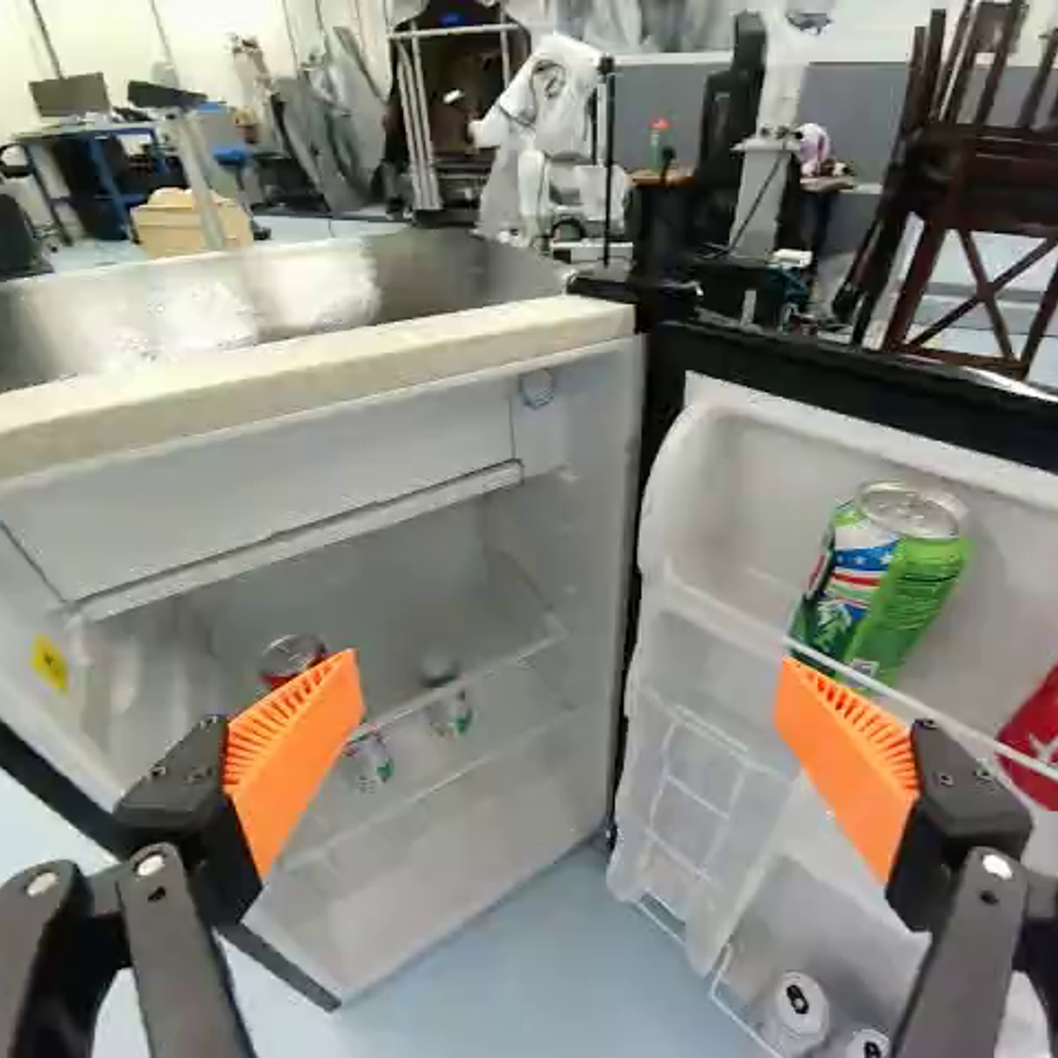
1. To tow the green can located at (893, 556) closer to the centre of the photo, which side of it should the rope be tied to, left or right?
Left.
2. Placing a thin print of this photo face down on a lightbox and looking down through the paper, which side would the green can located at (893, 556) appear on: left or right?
Left.
